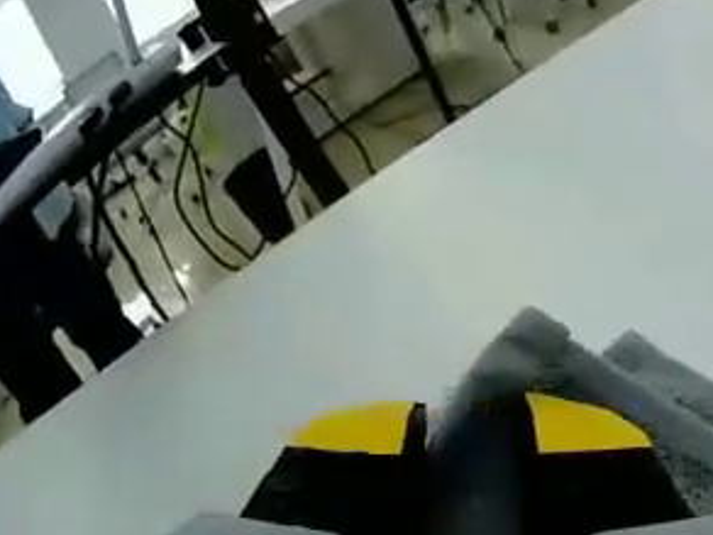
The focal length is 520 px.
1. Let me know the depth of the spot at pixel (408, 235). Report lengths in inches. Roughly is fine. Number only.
10
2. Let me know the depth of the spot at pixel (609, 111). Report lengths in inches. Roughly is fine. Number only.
9
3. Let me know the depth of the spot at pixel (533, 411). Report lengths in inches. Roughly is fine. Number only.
4
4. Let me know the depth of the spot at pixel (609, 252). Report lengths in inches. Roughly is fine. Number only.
7
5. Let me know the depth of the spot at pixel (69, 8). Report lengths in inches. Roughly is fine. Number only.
139
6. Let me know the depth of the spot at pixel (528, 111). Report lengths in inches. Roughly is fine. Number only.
11
